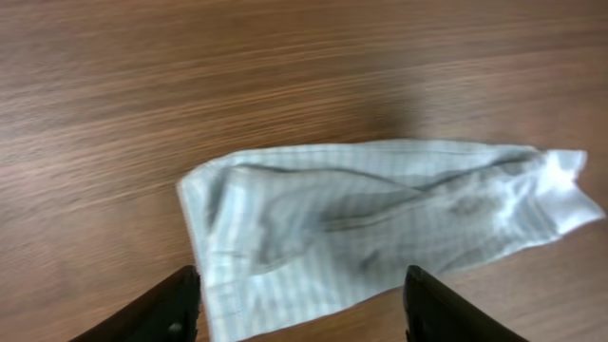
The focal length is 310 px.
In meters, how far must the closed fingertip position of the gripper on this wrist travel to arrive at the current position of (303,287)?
0.134

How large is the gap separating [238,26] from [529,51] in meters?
0.230

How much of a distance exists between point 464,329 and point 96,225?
197mm

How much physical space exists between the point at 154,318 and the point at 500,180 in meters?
0.271

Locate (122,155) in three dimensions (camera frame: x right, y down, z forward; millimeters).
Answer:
(-108, -10, 181)

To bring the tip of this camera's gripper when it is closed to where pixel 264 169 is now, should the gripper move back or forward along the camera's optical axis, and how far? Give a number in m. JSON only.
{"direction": "forward", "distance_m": 0.108}

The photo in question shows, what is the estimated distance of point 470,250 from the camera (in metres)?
0.255

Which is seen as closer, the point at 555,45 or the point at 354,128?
the point at 354,128

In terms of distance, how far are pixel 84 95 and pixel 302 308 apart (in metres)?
0.194

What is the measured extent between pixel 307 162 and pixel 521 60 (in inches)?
7.67

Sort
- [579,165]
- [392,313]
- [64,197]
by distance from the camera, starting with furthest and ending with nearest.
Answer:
[579,165] → [392,313] → [64,197]

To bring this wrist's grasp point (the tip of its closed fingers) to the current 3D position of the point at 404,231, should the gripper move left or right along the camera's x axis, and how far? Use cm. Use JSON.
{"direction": "right", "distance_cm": 7.7}

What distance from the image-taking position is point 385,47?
215 millimetres

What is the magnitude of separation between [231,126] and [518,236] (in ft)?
0.844

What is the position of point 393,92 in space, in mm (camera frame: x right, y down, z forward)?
(64, -57, 220)

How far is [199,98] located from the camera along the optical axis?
188mm

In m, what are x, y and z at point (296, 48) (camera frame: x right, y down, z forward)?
(-0.005, -0.080, 0.200)

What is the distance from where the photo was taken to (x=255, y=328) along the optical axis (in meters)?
0.214

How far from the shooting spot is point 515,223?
0.264 metres

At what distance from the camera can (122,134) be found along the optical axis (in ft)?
0.589

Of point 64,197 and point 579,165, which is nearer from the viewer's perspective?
point 64,197

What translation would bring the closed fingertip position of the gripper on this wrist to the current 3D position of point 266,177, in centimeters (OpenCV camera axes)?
(-2.4, -3.0, 10.9)

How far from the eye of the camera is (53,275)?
179 mm

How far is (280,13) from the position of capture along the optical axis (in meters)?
0.194

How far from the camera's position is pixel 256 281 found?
0.211 meters

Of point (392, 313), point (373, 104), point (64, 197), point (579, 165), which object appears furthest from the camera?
point (579, 165)

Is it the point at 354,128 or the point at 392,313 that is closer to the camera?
the point at 354,128
